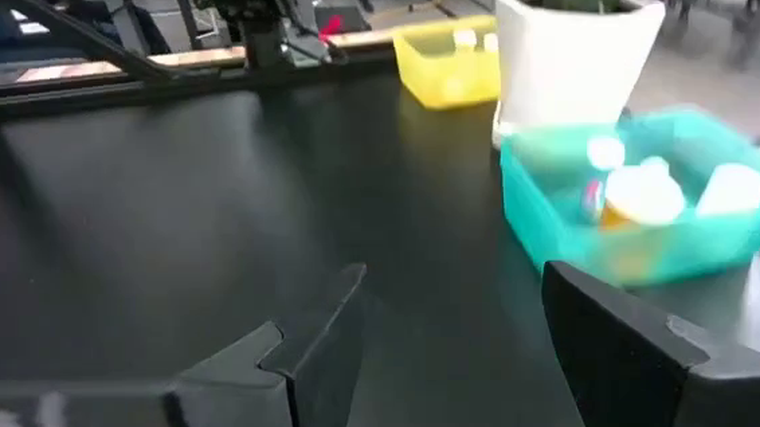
> The teal bin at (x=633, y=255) within 16 cm of the fingers' ends?
no
